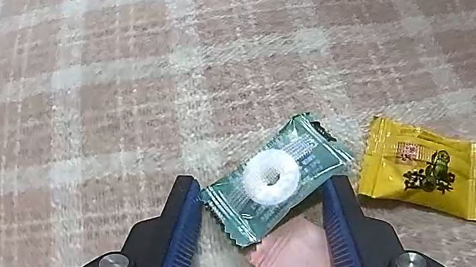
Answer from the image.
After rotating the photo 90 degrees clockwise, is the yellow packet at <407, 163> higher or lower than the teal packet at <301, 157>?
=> lower
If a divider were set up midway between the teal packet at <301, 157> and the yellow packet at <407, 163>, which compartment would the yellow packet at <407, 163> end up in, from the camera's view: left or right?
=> right
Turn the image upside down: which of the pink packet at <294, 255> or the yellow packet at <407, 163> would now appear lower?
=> the yellow packet
